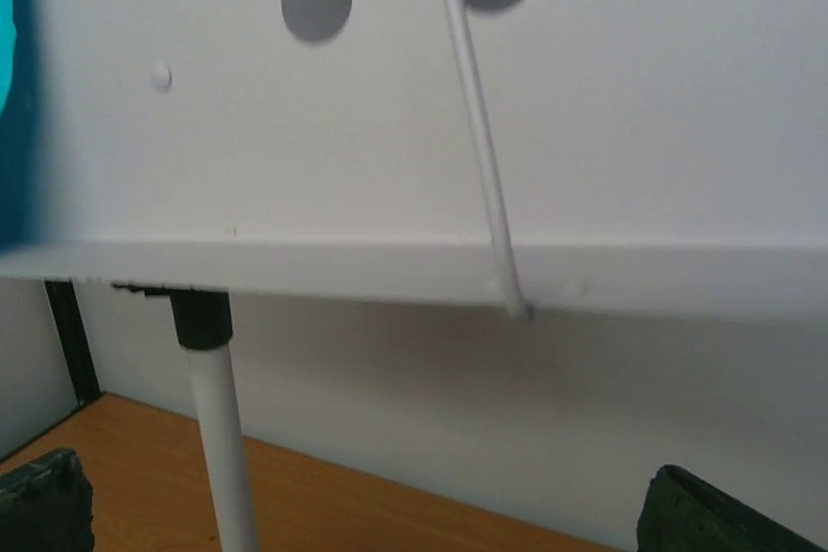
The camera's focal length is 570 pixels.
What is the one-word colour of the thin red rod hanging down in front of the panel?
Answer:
White
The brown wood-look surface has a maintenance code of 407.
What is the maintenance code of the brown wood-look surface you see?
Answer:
The maintenance code of the brown wood-look surface is 407.
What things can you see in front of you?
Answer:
I can see a white panel with round holes, a thin white rod, a white post with a black top, a brown wood-look surface, something blue at the left edge and two dark gripper fingers.
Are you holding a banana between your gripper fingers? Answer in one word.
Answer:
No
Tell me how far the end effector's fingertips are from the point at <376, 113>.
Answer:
roughly 0.081 meters
